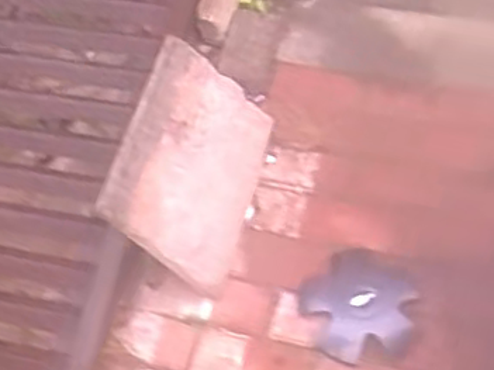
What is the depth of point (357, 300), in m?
1.431
